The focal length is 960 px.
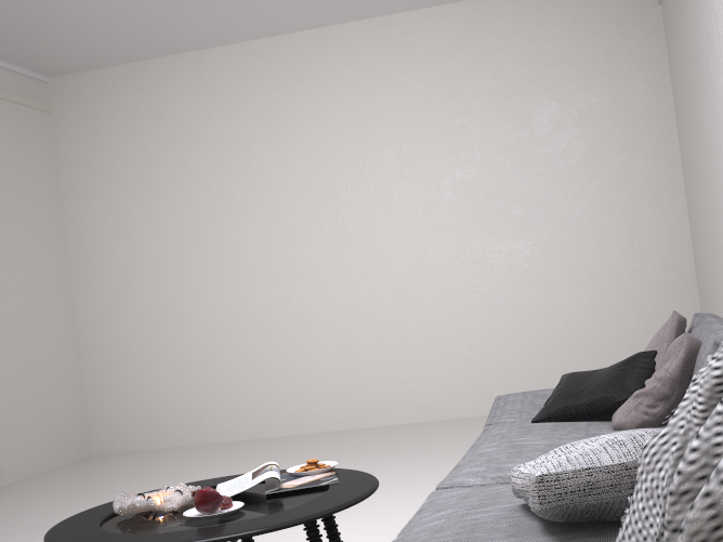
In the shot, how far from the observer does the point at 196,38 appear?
7669mm

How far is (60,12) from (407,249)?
300 cm

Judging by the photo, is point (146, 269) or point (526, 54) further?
point (146, 269)

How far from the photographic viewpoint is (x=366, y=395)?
25.0 ft

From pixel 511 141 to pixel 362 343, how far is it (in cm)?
197

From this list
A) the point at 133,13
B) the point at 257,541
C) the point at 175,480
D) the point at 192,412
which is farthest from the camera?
the point at 192,412

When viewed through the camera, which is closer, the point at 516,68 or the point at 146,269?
the point at 516,68

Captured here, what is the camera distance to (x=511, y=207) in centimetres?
733

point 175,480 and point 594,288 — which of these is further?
point 594,288

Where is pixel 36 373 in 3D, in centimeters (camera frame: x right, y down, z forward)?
(-252, 80, 765)

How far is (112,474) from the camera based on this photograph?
6.94m

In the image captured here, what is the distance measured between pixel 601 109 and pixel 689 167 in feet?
3.38

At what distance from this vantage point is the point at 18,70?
7.91 m

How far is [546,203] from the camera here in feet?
23.8

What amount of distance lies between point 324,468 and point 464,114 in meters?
4.86

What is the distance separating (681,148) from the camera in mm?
6869

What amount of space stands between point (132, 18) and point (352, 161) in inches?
75.8

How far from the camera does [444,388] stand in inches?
294

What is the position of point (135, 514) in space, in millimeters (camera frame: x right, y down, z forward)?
(-658, 713, 2847)

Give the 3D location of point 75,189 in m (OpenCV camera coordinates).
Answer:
(-2.40, -0.68, 8.29)

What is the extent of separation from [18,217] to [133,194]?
922mm

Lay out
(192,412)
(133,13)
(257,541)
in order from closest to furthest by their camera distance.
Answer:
(257,541) → (133,13) → (192,412)

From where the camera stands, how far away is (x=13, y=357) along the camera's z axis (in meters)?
7.41
